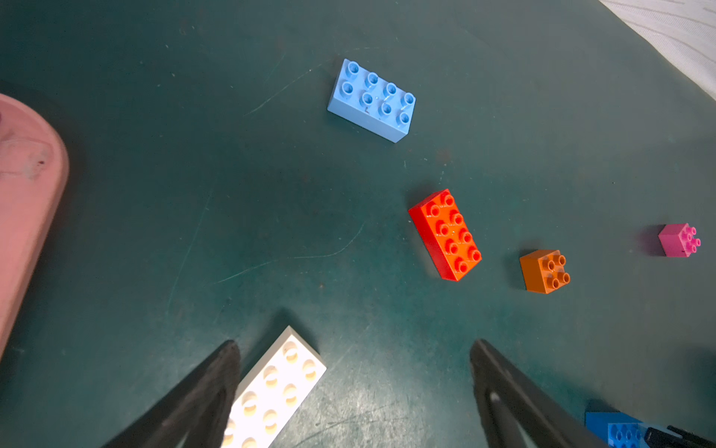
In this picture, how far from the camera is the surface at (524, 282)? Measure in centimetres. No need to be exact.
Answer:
24 cm
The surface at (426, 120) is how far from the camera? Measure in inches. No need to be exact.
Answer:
9 in
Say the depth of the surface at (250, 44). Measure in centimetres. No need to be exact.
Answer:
18 cm
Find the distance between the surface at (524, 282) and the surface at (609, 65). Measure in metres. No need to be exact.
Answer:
0.32 m
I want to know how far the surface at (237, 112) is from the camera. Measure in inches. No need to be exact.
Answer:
7 in
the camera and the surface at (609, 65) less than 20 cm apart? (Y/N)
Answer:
N
